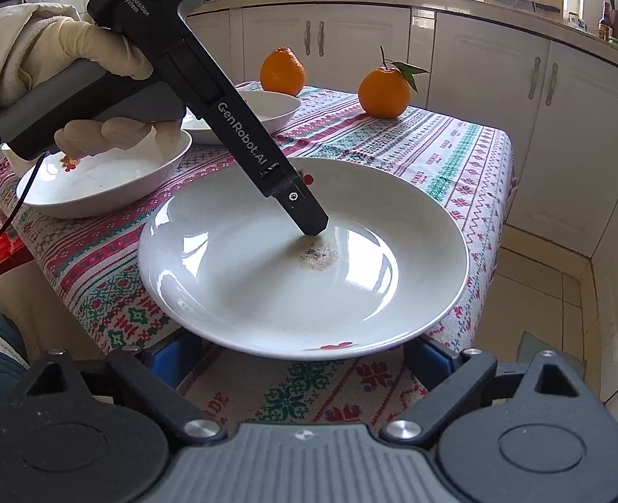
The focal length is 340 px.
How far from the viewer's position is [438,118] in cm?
52.0

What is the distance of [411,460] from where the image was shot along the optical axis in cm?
4.7

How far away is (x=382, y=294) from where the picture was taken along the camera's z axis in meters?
0.173

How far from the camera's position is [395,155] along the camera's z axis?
364mm

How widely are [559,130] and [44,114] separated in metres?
1.216

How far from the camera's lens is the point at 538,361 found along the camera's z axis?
75 mm

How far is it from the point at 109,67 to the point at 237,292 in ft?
0.448

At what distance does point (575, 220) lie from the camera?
930 mm

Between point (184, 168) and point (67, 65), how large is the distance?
0.185 metres

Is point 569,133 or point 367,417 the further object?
point 569,133

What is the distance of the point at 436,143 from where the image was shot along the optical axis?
0.412 metres

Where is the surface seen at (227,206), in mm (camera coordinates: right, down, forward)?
(-52, -29, 214)

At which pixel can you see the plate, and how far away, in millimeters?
(247, 294), 166 millimeters

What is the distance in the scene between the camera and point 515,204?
41.35 inches

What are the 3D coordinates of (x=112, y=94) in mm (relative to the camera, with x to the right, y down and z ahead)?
(-110, -88, 154)

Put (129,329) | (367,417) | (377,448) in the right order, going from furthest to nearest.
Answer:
(129,329)
(367,417)
(377,448)

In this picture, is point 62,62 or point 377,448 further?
point 62,62

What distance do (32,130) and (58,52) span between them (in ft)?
0.167
